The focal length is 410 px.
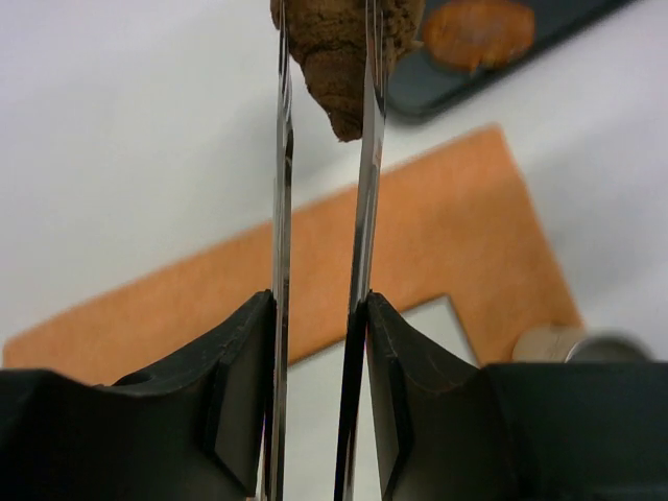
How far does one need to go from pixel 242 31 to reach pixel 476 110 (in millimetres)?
228

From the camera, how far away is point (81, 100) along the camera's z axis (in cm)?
35.4

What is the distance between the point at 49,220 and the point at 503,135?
400 mm

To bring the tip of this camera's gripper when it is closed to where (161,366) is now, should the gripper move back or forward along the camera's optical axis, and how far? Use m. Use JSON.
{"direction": "back", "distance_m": 0.067}

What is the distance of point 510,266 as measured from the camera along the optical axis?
1.192ft

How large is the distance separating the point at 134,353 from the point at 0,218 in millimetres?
161

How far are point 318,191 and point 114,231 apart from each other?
178 mm

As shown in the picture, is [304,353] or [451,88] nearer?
[304,353]

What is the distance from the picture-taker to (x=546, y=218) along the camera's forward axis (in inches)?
14.95

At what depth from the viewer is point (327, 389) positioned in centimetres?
33.9

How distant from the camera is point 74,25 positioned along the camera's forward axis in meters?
0.357

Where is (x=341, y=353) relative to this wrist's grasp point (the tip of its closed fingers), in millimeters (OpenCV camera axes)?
(10, 67, 193)

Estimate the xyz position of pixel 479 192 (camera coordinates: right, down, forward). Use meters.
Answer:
(0.124, -0.051, 0.358)

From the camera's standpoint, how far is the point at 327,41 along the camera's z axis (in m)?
0.150

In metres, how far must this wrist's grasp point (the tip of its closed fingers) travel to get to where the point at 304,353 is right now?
0.208

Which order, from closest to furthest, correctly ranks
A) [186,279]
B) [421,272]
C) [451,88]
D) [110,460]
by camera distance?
[110,460], [186,279], [421,272], [451,88]

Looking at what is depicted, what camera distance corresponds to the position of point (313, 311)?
13.69 inches

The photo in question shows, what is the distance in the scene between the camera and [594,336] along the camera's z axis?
288 millimetres

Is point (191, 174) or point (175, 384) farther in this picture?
point (191, 174)

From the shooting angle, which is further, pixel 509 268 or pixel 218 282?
pixel 509 268

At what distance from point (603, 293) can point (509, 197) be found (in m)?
0.131

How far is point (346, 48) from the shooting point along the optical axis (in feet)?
0.493

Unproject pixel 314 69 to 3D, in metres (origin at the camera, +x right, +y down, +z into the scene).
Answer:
(-0.009, -0.069, 0.156)

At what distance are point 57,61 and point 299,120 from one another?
216 millimetres

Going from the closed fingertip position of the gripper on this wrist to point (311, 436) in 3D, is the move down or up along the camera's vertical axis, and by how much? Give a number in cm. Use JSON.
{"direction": "down", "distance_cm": 13.5}

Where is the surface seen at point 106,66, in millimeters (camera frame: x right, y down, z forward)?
(-204, -163, 358)

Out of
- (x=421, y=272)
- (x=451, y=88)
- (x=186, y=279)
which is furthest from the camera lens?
(x=451, y=88)
